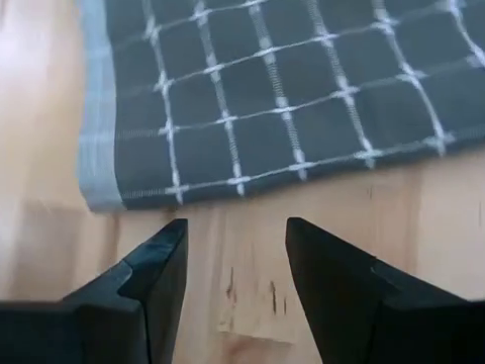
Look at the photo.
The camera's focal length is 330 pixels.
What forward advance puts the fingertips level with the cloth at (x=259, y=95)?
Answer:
roughly 82 millimetres
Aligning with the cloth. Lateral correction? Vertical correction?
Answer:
right: 16 millimetres; up: 38 millimetres
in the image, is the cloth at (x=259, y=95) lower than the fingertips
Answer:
no
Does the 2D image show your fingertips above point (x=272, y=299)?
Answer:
yes
